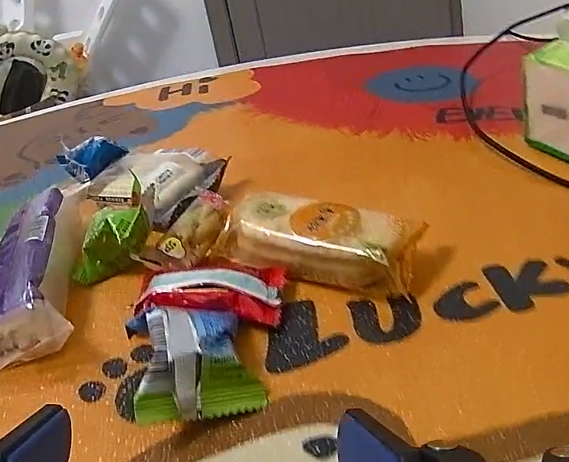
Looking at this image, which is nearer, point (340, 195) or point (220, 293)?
point (220, 293)

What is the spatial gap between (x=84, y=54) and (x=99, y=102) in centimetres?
122.2

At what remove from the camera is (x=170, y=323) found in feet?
0.656

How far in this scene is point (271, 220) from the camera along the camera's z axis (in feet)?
0.856

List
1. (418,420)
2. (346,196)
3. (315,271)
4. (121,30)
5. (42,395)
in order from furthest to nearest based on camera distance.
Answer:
(121,30) → (346,196) → (315,271) → (42,395) → (418,420)

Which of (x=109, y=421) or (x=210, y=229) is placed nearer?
(x=109, y=421)

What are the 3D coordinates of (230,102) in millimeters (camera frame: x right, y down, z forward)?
(-43, -107, 470)

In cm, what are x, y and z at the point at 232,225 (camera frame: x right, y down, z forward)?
(-2.5, -0.3, 27.1)

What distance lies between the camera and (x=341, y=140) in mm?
378

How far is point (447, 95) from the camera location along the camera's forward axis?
42.2 centimetres

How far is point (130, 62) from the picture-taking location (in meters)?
1.867

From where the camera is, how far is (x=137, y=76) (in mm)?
1898

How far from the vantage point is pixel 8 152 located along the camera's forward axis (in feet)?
1.553

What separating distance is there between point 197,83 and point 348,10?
1.461 m

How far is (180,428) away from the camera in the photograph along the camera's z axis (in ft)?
0.645

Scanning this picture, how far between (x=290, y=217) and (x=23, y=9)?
1.740 metres

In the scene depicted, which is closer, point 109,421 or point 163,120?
point 109,421

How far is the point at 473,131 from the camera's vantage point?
36.5cm

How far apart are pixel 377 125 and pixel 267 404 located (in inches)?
9.65

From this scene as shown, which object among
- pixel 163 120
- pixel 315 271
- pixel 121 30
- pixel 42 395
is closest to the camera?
pixel 42 395

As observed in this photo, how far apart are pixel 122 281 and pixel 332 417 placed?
0.444 ft

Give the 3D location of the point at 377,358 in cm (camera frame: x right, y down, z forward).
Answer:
(3.6, 4.8, 21.4)

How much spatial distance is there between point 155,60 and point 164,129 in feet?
5.107
